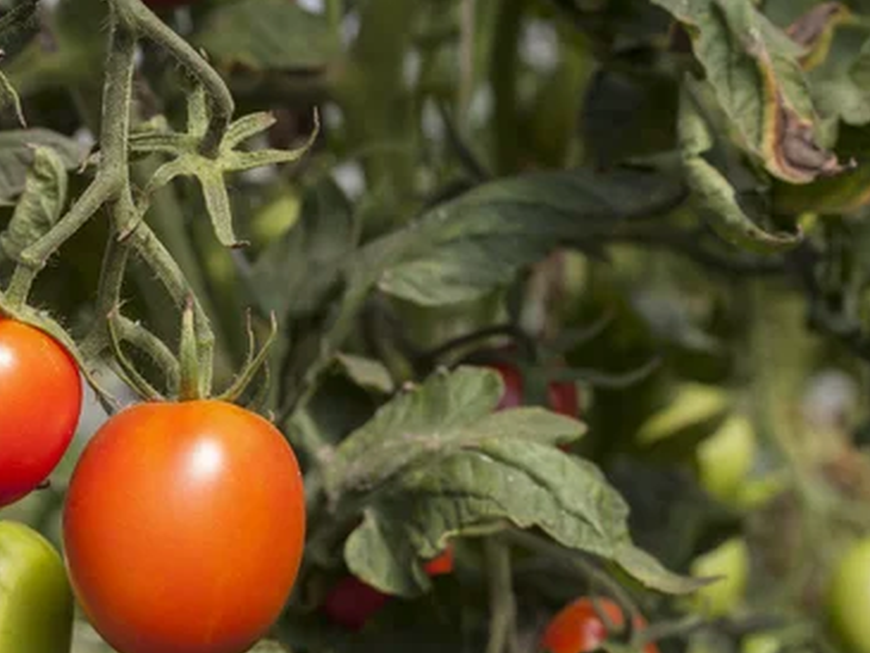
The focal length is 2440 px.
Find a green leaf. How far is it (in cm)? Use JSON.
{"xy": [473, 484], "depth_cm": 61.3}
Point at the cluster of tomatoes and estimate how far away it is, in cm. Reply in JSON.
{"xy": [122, 539], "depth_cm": 52.8}
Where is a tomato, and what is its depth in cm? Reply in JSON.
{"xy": [184, 532], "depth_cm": 52.6}
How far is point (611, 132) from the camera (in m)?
0.768
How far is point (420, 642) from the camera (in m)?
0.707
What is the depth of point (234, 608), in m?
0.531
